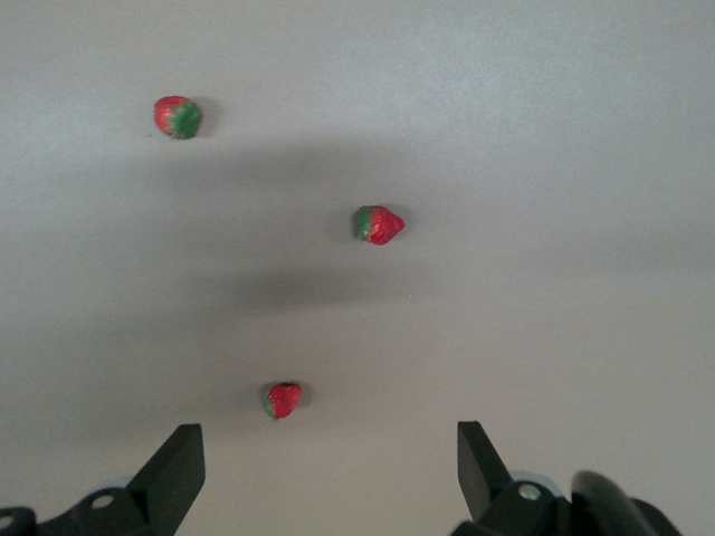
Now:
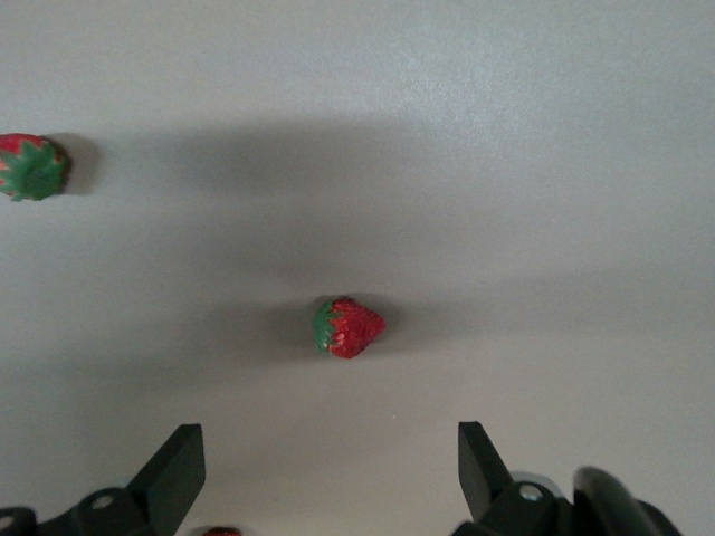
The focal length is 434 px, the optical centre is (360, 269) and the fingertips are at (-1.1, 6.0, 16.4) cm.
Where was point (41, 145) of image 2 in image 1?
[189, 103]
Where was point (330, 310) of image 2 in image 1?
[368, 211]
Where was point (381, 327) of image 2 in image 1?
[403, 225]
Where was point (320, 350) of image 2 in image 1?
[362, 237]
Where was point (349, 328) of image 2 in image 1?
[382, 221]
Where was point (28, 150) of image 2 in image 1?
[184, 105]
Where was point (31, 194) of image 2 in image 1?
[182, 134]
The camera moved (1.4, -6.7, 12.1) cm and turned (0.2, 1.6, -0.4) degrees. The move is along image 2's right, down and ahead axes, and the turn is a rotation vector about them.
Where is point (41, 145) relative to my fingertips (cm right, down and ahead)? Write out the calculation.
Match in image 1: (189, 103)
Lens distortion: small
Without the rotation = (189, 103) rotated by (-0.2, -1.6, 0.4) degrees = (176, 102)
Shift in x = 176 − 41 = 135 px
Pixels from centre = 176 − 360 = -184 px
Depth = (focal length × move right − pixels from centre × move ahead) / shift = (434 × 1.4 − (-184) × 12.1) / 135 = (607.6 − (-2226.4)) / 135 = 2834 / 135 = 21.0 cm
Right of the camera ≈ -15.6 cm
Down from the camera ≈ -6.1 cm
From the fingertips = (right, down, depth) − fingertips = (-15.6, -6.1, 21.0) − (-1.1, 6.0, 16.4) = (-14.5, -12.1, 4.6) cm
If I closed now, would that point be between the fingertips? no
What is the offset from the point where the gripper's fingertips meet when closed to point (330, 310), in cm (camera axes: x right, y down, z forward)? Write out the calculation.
Match in image 1: (368, 211)
Lens distortion: small
Without the rotation = (368, 211) rotated by (-0.2, -1.6, 0.4) degrees = (356, 213)
Shift in y = 213 − 310 = -97 px
Pixels from centre = 213 − 269 = -56 px
Depth = (focal length × move down − pixels from centre × move ahead) / shift = (434 × (-6.7) − (-56) × 12.1) / (-97) = (-2907.8 − (-677.6)) / (-97) = -2230.2 / (-97) = 23.0 cm
Right of the camera = (x − centre x) × depth / focal length = (330 − 360) × 23.0 / 434 = -1.6 cm
Down from the camera = (y − centre y) × depth / focal length = (310 − 269) × 23.0 / 434 = 2.2 cm
From the fingertips = (right, down, depth) − fingertips = (-1.6, 2.2, 23.0) − (-1.1, 6.0, 16.4) = (-0.5, -3.8, 6.6) cm
If I closed now, would that point be between the fingertips? no
